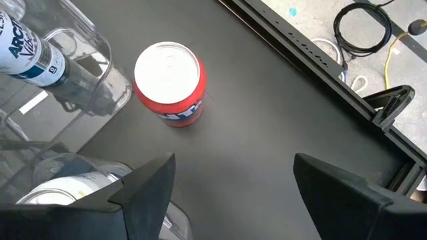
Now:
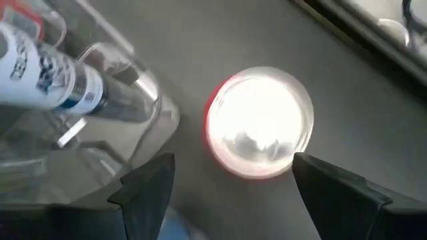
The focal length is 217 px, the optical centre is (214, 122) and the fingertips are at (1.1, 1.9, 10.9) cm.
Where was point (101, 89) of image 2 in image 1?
[63, 65]
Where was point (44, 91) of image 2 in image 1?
[14, 55]
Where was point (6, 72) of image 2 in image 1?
out of view
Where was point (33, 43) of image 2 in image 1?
[8, 15]
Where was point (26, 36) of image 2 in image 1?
[1, 8]
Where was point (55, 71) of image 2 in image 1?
[24, 40]
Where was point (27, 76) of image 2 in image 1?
[1, 40]
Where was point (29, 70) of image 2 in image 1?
[4, 35]
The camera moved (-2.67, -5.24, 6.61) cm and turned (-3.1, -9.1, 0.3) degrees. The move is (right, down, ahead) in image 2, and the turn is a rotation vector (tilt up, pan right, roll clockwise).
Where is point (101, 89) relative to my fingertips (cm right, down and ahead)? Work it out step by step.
Same point in image 1: (63, 65)
Lens distortion: small
Without the rotation = (63, 65) rotated by (3.1, 9.1, -0.3) degrees = (107, 59)
Shift in y = 59 - 89 = -30 px
Pixels from centre = 59 - 122 = -63 px
Depth = (focal length * move down - pixels from centre * move ahead) / shift = (217 * (-5.24) - (-63) * 6.61) / (-30) = (-1137.08 - (-416.43)) / (-30) = -720.65 / (-30) = 24.0 cm
Right of the camera ~ -12.6 cm
Down from the camera ~ -3.7 cm
From the fingertips = (right, down, depth) - fingertips = (-12.6, -3.7, 24.0) - (1.1, 1.9, 10.9) = (-13.7, -5.6, 13.1) cm
Would closing now pinch that exact spot? no
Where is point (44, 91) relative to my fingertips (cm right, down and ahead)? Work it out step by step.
Same point in image 1: (14, 55)
Lens distortion: small
Without the rotation = (14, 55) rotated by (3.1, 9.1, -0.3) degrees = (67, 52)
Shift in y = 52 - 91 = -39 px
Pixels from centre = 52 - 122 = -70 px
Depth = (focal length * move down - pixels from centre * move ahead) / shift = (217 * (-5.24) - (-70) * 6.61) / (-39) = (-1137.08 - (-462.7)) / (-39) = -674.38 / (-39) = 17.3 cm
Right of the camera ~ -13.8 cm
Down from the camera ~ -2.5 cm
From the fingertips = (right, down, depth) - fingertips = (-13.8, -2.5, 17.3) - (1.1, 1.9, 10.9) = (-14.9, -4.4, 6.4) cm
Would closing now pinch that exact spot? no
